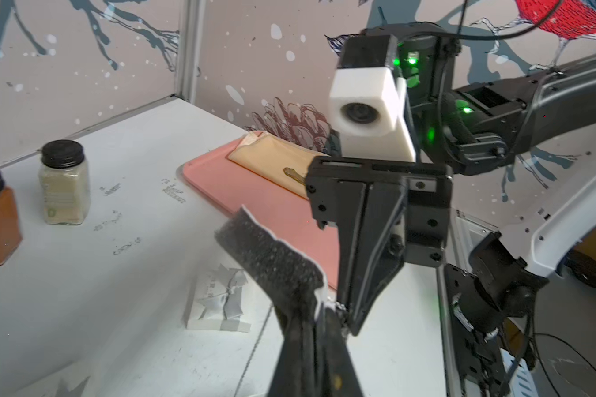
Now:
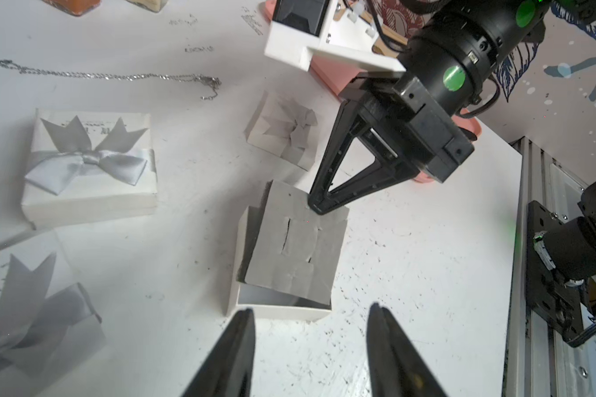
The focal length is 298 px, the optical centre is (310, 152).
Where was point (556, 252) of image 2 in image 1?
[470, 311]
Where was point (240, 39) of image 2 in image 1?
[165, 216]
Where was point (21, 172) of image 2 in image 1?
out of view
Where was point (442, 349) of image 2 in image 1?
out of view
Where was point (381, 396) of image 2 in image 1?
on the gripper
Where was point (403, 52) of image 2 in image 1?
moved
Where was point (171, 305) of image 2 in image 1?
out of view
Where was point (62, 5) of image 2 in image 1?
out of view
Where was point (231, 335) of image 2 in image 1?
on the gripper
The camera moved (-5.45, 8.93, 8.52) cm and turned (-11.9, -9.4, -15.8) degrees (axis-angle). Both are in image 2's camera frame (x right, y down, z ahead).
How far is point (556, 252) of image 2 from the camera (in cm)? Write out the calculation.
Match in image 1: (470, 311)
Lens distortion: small, but non-square pixels can throw off triangulation
Depth ≈ 38.4 cm
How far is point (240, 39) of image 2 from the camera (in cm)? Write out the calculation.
Match in image 1: (165, 216)
Lens distortion: small, but non-square pixels can throw off triangulation
Depth ≈ 42.3 cm
